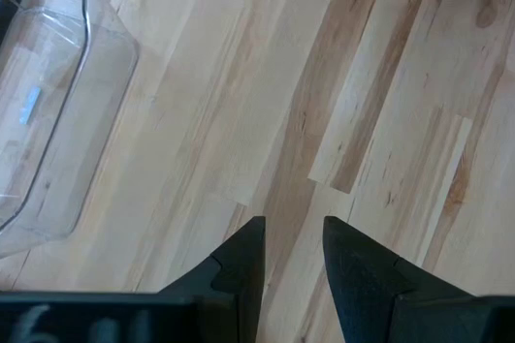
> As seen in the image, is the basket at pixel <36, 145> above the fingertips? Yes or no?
Yes.
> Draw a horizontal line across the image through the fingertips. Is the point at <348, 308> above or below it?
Below.
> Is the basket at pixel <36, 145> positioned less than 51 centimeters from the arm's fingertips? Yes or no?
Yes.
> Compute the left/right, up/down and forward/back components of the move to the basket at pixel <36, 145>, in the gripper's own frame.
Left 25.7 centimeters, down 2.5 centimeters, forward 22.2 centimeters.
